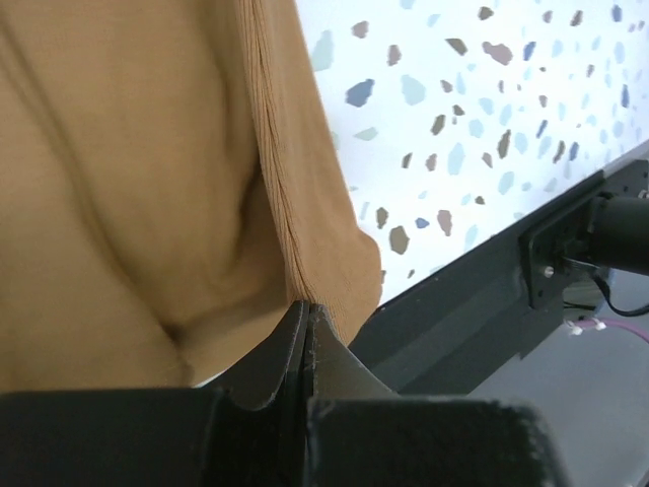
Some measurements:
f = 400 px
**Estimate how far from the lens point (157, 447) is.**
Depth: 0.031 meters.

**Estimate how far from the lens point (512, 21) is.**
Depth: 0.256 meters.

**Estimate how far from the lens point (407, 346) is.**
Depth: 0.262 meters.

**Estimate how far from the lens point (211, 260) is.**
Depth: 0.170 meters.

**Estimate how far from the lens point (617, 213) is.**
Depth: 0.320 meters.

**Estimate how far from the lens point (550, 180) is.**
Depth: 0.318 meters.

